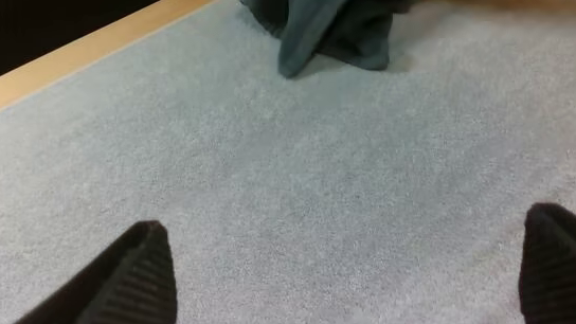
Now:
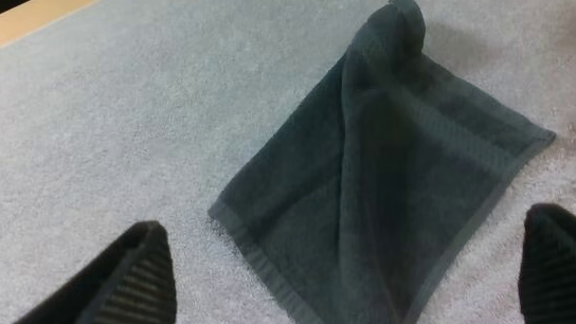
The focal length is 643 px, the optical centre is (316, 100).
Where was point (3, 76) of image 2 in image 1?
[24, 128]
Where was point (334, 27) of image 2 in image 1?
[346, 72]
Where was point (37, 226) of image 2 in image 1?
[56, 276]
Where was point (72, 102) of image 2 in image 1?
[91, 152]
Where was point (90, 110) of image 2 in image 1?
[109, 160]
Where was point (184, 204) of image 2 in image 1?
[201, 253]
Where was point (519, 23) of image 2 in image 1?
[530, 66]
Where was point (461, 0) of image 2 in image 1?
[471, 44]
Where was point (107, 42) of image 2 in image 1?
[125, 92]
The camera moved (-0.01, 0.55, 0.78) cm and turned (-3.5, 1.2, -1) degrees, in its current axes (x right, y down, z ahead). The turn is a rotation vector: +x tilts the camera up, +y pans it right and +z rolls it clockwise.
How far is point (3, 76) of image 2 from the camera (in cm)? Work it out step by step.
Match in image 1: (24, 128)
Lens distortion: small
Corrected for the turn = (24, 128) rotated by (3.5, -1.2, 1) degrees = (8, 84)
Shift in y = 84 - 76 = 8 px, too small to triangulate
Depth by eye: about 60.3 cm
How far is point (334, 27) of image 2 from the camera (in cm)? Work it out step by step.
Match in image 1: (346, 72)
Lens distortion: small
Corrected for the turn = (346, 72) rotated by (3.5, -1.2, 1) degrees = (333, 33)
Shift in y = 33 - 27 = 6 px, too small to triangulate
Depth by eye: about 62.5 cm
